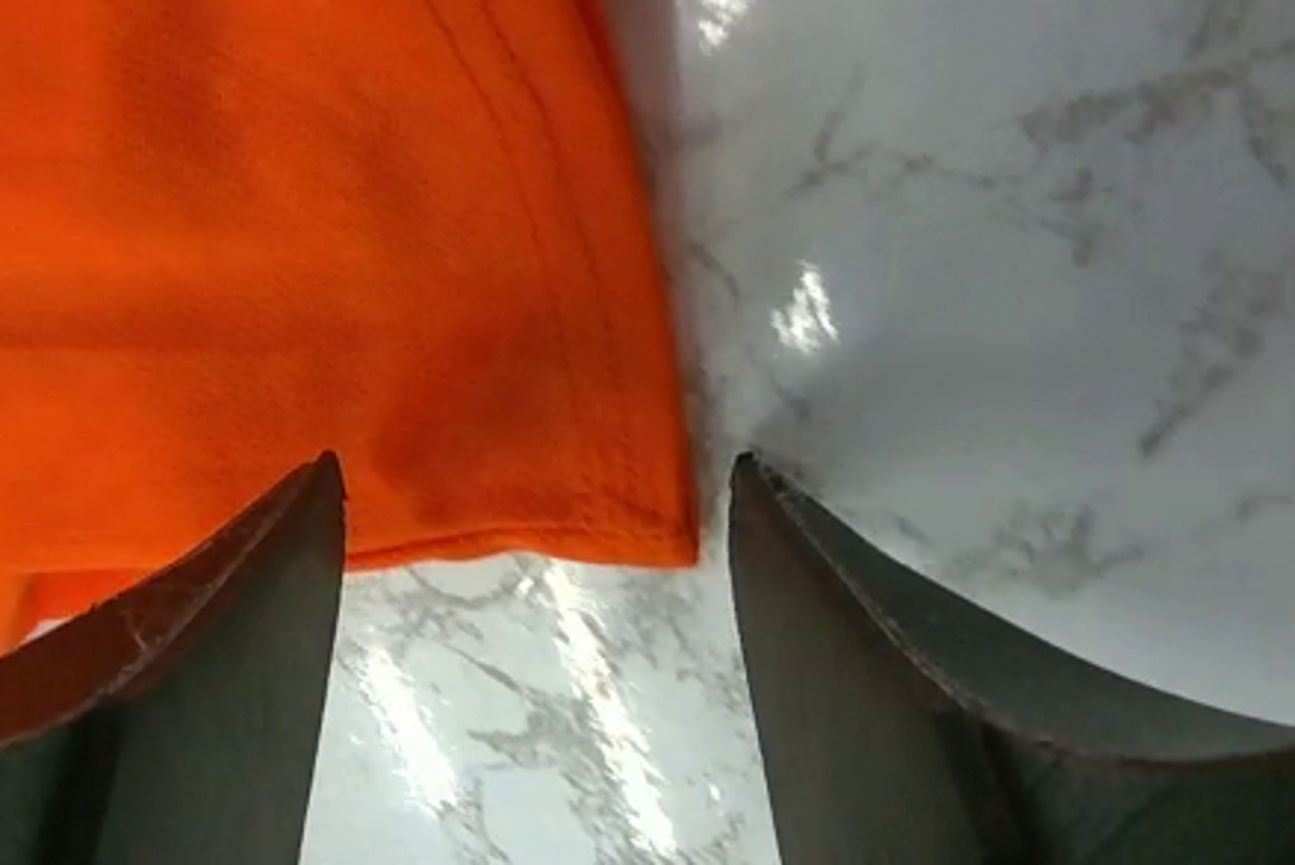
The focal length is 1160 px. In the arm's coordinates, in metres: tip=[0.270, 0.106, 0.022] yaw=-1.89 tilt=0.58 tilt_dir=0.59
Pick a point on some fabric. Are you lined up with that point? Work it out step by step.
Fabric: pixel (122, 128)
Where the gripper would land: (560, 464)
Gap right in the image ≈ -0.059 m
Gap up in the image ≈ 0.041 m
Image right, in the arm's axes = (cos(yaw), sin(yaw)) = (cos(-1.89), sin(-1.89)) = (-0.314, -0.949)
Image up, in the arm's axes = (-sin(yaw), cos(yaw)) = (0.949, -0.314)
Move = gap right × image right + gap up × image up = -0.059 × (-0.314, -0.949) + 0.041 × (0.949, -0.314) = (0.057, 0.043) m
New position = tip + move = (0.270, 0.106) + (0.057, 0.043) = (0.327, 0.149) m
Length of the move = √(0.057² + 0.043²) = 0.071 m
Lined up (within 0.02 m)? 0.071 ≥ 0.02, so no
